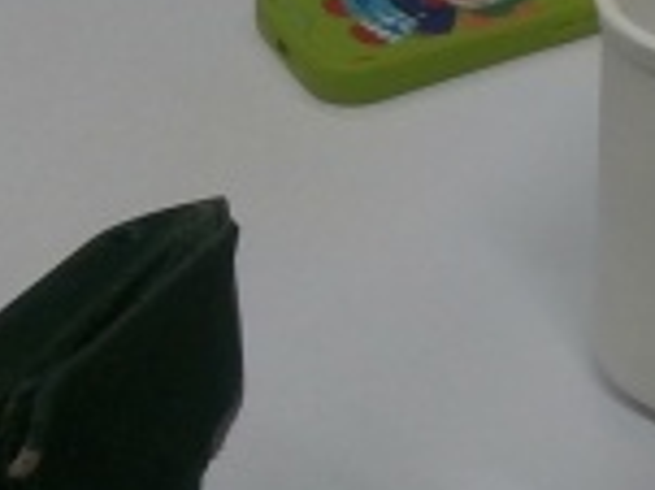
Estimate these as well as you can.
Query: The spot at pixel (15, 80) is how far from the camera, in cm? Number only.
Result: 34.0
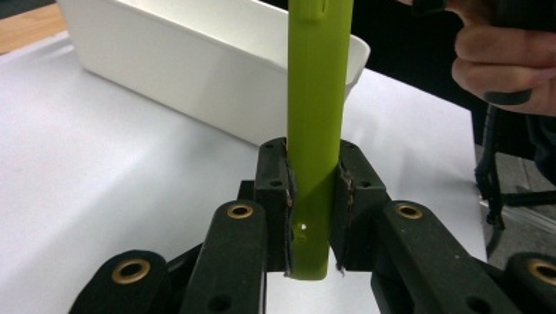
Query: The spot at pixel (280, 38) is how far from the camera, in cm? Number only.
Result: 30.3
